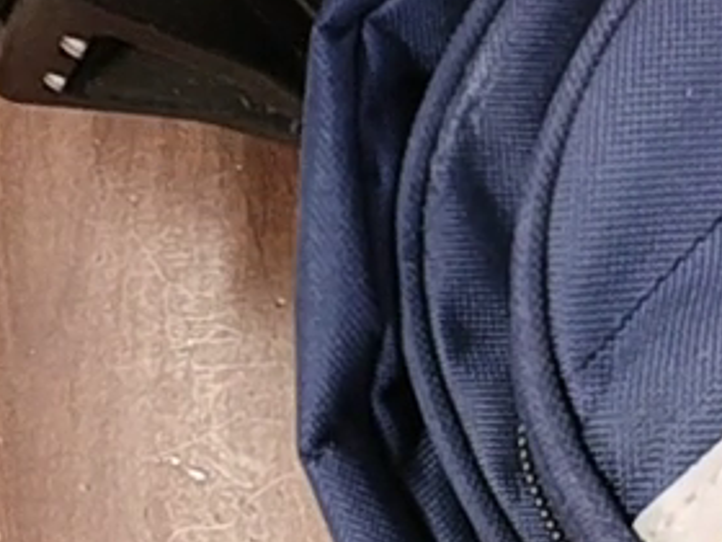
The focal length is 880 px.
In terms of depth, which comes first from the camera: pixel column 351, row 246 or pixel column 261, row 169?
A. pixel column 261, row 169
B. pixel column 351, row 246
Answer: B. pixel column 351, row 246
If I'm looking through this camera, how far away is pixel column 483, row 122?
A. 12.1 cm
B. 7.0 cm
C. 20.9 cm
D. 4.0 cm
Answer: A. 12.1 cm
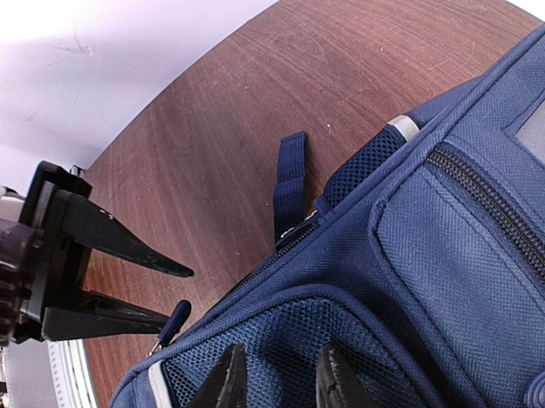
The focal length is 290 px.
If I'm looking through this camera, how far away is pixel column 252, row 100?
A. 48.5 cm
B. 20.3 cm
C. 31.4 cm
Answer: C. 31.4 cm
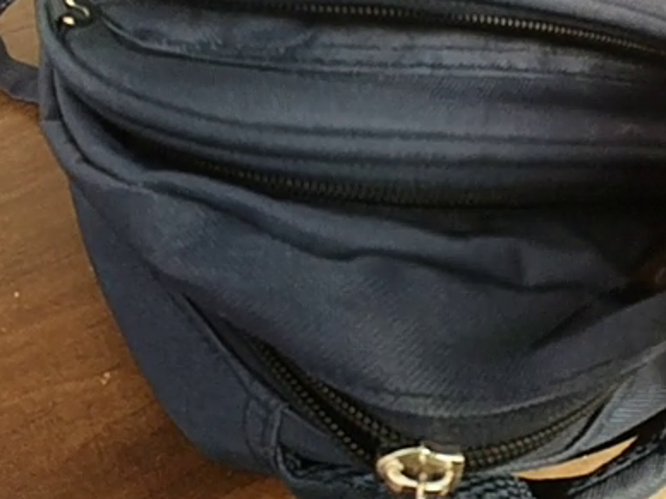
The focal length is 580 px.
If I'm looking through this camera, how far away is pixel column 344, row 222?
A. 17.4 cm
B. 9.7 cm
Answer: B. 9.7 cm
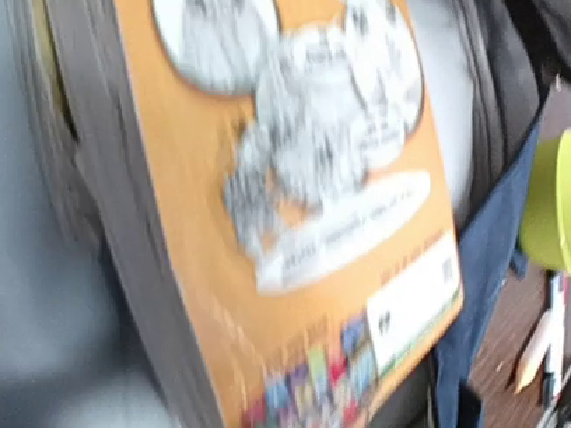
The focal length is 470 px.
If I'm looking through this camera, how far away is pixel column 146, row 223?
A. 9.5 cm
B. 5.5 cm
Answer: A. 9.5 cm
